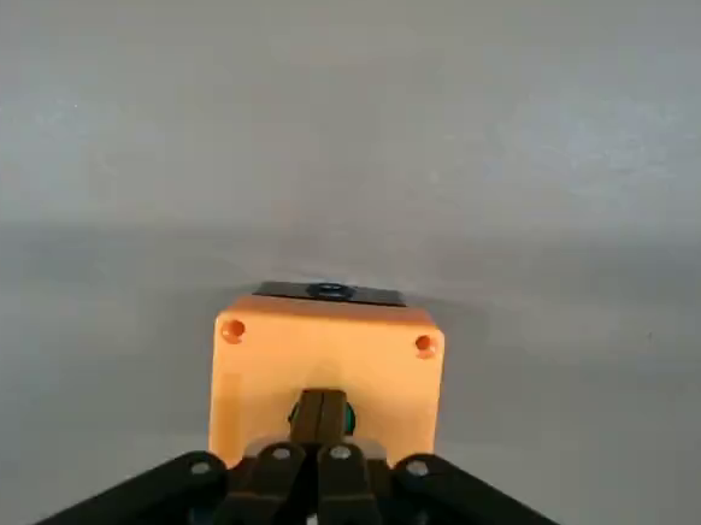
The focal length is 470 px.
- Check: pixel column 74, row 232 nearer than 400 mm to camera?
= yep
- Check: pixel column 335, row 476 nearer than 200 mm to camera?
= yep
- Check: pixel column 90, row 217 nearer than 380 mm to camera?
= yep
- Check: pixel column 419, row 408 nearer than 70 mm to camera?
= nope
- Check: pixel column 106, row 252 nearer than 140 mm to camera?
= nope
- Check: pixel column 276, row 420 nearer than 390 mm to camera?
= yep
